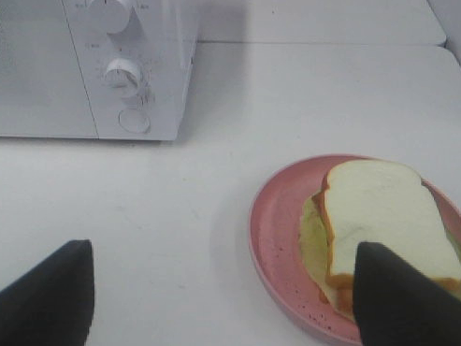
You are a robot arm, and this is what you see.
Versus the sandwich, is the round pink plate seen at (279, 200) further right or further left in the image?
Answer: left
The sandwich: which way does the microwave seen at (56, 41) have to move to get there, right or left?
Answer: right
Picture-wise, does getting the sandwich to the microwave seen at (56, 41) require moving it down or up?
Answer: up
